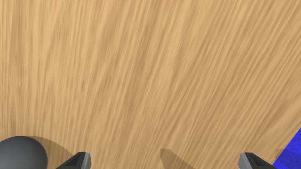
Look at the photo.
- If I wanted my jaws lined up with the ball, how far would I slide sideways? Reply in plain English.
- 9.1 centimetres left, roughly.
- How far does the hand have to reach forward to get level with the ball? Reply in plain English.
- Still 2.9 centimetres.
